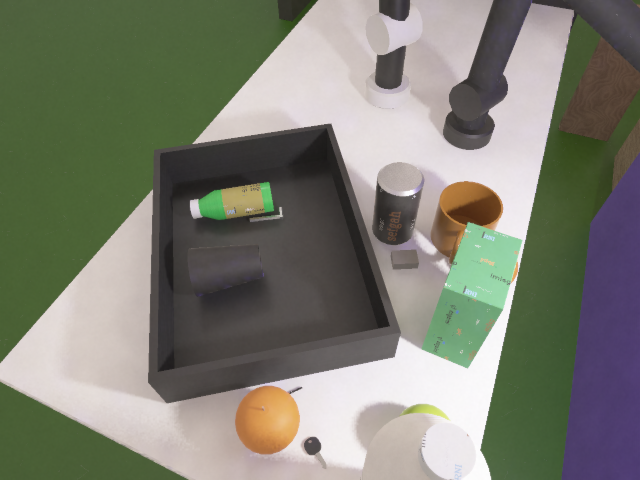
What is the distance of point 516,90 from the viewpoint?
96.1 centimetres

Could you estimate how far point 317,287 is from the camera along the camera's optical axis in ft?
2.246

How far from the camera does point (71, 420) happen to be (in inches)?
50.04

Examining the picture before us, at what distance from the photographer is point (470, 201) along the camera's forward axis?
0.728m

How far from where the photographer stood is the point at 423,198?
0.788 m

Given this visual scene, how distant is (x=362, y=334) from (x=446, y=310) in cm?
10.4

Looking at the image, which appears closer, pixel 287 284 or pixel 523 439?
pixel 287 284

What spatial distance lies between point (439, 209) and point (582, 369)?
881mm

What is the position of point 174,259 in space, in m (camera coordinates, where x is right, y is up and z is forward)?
(-0.226, -0.030, 0.722)

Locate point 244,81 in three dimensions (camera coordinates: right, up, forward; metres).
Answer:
(-0.357, 0.750, 2.198)

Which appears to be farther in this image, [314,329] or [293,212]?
[293,212]

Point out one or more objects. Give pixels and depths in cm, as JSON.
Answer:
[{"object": "can", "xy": [397, 202], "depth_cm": 64.7}, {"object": "bottle", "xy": [234, 202], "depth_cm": 73.4}]

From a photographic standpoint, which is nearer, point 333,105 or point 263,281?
point 263,281

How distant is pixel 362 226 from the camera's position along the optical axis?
0.660 meters

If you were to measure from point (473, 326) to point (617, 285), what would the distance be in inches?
35.63

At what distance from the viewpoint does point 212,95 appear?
7.018 feet

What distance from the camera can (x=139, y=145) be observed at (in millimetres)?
1944

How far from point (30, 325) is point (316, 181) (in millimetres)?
1159
